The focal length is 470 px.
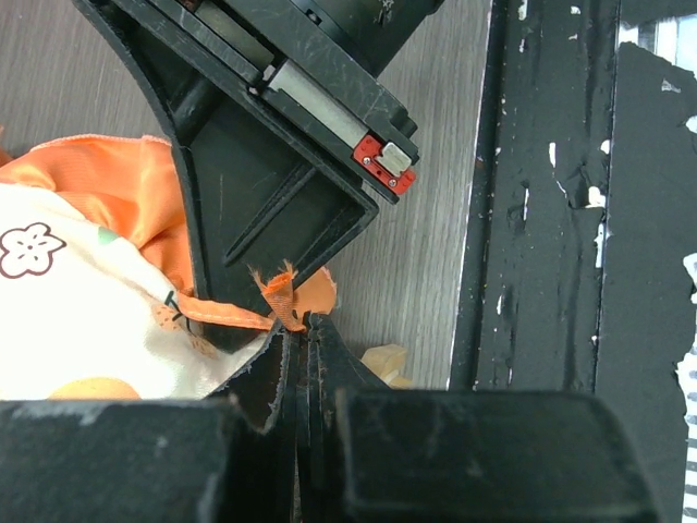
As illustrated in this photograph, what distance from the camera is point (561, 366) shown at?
26.0 cm

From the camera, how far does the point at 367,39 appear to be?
0.13 meters

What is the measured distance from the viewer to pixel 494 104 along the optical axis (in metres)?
0.29

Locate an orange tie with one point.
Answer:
(279, 296)

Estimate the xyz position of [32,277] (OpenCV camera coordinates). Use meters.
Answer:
(-0.102, 0.005, 0.143)

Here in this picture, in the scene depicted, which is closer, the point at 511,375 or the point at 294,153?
the point at 294,153

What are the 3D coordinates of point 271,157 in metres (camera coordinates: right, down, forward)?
(-0.024, -0.032, 0.141)

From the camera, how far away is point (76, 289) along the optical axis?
0.465 feet

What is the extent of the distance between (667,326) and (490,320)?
3.39 inches

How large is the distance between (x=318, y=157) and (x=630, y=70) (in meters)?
0.23

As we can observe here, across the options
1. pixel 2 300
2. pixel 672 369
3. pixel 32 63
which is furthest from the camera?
pixel 32 63

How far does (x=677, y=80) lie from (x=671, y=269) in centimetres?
10.5

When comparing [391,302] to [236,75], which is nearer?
[236,75]

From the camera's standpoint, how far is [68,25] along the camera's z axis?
1.197 feet

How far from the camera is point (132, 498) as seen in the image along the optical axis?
28 mm

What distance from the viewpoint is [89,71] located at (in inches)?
13.89

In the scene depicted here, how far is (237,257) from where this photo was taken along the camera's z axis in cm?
15.5

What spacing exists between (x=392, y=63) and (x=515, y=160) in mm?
101
